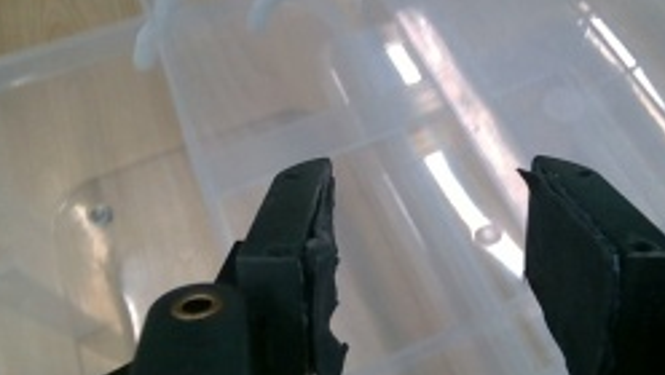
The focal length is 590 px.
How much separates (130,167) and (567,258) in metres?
0.33

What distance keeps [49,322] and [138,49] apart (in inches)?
6.17

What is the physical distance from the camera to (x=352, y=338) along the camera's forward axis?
0.31 m

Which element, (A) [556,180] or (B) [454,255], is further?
(B) [454,255]

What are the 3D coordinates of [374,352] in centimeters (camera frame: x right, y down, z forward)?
(2.2, 8.6, 30.8)

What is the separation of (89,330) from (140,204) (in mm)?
75

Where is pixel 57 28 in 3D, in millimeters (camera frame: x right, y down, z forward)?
(-194, -114, 426)

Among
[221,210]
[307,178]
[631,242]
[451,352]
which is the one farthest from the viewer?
[221,210]

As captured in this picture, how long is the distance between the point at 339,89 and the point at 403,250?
4.55 inches

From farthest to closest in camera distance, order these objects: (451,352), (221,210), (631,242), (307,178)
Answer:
1. (221,210)
2. (451,352)
3. (307,178)
4. (631,242)

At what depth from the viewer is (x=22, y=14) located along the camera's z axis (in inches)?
17.05

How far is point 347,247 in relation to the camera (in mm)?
336

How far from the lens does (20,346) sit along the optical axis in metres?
0.29

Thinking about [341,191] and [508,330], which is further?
[341,191]

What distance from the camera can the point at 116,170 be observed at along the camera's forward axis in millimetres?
368

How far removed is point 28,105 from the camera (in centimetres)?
30.7

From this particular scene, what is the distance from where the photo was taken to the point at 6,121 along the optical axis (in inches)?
11.74

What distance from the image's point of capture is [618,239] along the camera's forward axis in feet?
0.22

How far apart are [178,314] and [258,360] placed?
0.044ft

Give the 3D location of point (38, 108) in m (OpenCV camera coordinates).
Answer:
(-0.152, -0.042, 0.316)

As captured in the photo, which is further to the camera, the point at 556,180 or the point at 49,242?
the point at 49,242

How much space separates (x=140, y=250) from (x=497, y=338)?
8.02 inches

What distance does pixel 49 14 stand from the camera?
43.2 centimetres
